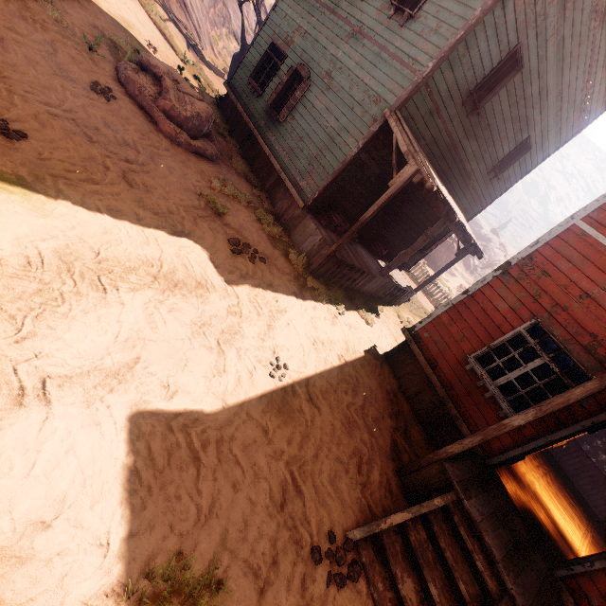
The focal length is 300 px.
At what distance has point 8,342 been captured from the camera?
2598mm

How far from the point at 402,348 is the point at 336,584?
5489 millimetres

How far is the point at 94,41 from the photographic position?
7.73m

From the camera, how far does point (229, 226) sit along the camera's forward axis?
6.88 metres

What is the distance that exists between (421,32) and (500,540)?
10.2 m

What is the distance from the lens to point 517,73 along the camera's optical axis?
26.1 feet

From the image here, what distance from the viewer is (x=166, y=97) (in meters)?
7.78

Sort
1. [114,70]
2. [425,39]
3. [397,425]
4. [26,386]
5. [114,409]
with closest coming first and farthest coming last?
1. [26,386]
2. [114,409]
3. [397,425]
4. [425,39]
5. [114,70]

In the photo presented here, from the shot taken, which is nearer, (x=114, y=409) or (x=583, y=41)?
(x=114, y=409)

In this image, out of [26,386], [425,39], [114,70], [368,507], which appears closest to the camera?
[26,386]

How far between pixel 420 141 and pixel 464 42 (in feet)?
7.24

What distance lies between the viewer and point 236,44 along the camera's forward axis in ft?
84.3

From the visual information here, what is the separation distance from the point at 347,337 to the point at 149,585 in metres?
5.71

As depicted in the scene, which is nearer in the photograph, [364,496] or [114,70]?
[364,496]

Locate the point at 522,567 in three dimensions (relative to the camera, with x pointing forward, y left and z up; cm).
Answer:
(428, -310, -374)

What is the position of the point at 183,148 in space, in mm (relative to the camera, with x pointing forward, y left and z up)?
(8000, 3162, 4088)

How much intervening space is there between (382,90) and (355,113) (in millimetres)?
794

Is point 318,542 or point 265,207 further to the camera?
point 265,207

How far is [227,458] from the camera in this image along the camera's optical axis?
3293mm

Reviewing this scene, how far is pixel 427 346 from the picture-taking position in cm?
734

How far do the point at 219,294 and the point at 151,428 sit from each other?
8.24 ft

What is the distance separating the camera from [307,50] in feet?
31.6

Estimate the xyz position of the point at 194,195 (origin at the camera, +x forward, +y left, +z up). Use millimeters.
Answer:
(6762, 2419, 2398)
